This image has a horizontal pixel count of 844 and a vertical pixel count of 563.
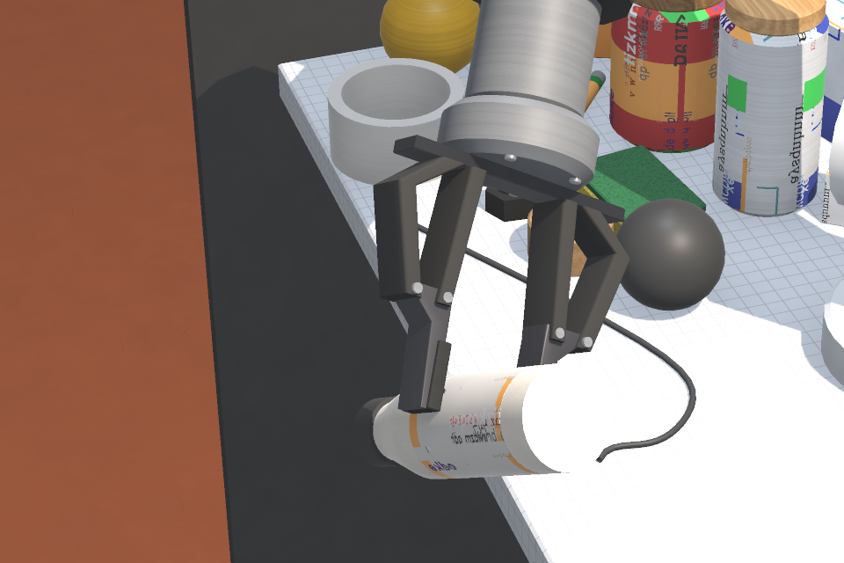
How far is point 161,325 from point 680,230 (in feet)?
5.10

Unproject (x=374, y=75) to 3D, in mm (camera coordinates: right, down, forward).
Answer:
(-34, -145, 1842)

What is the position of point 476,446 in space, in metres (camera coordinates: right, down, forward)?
(0.022, 0.066, 1.043)

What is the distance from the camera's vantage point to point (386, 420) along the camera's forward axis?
1101 millimetres

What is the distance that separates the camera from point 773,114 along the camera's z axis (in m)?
1.70

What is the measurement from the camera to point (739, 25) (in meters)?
1.68

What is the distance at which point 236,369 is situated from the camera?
2437 millimetres

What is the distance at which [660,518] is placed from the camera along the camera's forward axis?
1.50 meters

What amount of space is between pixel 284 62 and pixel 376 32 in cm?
8.5

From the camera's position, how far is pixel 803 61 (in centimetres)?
168.4

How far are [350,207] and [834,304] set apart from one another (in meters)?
0.36

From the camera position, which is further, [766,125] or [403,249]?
[766,125]

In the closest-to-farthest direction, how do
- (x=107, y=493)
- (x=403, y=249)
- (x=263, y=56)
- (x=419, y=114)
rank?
(x=403, y=249) < (x=419, y=114) < (x=263, y=56) < (x=107, y=493)

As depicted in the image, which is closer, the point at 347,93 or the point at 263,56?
the point at 347,93

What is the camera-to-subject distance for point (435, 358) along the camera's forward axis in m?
1.06

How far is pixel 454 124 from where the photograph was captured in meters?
1.09

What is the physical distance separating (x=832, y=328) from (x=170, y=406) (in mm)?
1482
